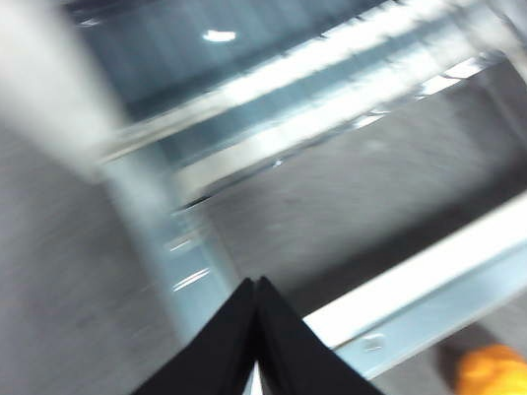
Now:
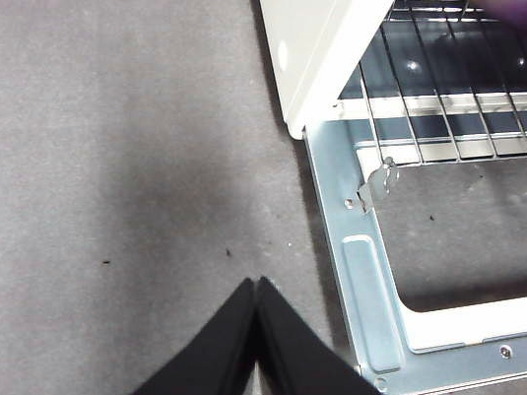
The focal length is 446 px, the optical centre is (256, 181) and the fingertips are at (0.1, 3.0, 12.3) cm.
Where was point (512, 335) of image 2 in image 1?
[380, 320]
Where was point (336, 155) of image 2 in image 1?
[147, 191]
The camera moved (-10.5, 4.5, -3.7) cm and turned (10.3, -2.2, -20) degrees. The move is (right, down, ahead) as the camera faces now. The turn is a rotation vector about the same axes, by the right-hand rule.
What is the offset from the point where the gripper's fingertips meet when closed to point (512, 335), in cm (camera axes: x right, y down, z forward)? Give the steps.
In image 1: (380, 320)
Lens distortion: small
With the camera's turn undone = (380, 320) rotated by (-10.3, 2.2, 20) degrees = (335, 457)
Disparity in x = 335 - 512 = -177 px
Pixels from centre = 335 - 256 = 79 px
Depth = (focal length * move right - pixels from centre * move ahead) / disparity = (446 * (-10.5) - 79 * (-3.7)) / (-177) = (-4683 - (-292.3)) / (-177) = -4390.7 / (-177) = 24.8 cm
Right of the camera = (x - centre x) * depth / focal length = (512 - 256) * 24.8 / 446 = 14.2 cm
Down from the camera = (y - centre y) * depth / focal length = (335 - 181) * 24.8 / 446 = 8.6 cm
Offset = (right, down, depth) - fingertips = (14.2, 8.6, 24.8) - (0.1, 3.0, 12.3) = (14.1, 5.6, 12.5) cm
Between the fingers? no
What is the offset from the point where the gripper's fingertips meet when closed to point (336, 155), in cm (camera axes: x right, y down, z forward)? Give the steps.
In image 1: (147, 191)
Lens distortion: small
With the camera's turn undone = (147, 191) rotated by (-10.3, 2.2, 20) degrees = (153, 235)
Disparity in x = 153 - 336 = -183 px
Pixels from centre = 153 - 256 = -103 px
Depth = (focal length * move right - pixels from centre * move ahead) / disparity = (446 * (-10.5) - (-103) * (-3.7)) / (-183) = (-4683 - 381.1) / (-183) = -5064.1 / (-183) = 27.7 cm
Right of the camera = (x - centre x) * depth / focal length = (336 - 256) * 27.7 / 446 = 5.0 cm
Down from the camera = (y - centre y) * depth / focal length = (155 - 181) * 27.7 / 446 = -1.6 cm
Offset = (right, down, depth) - fingertips = (5.0, -1.6, 27.7) - (0.1, 3.0, 12.3) = (4.9, -4.6, 15.4) cm
Between the fingers? no
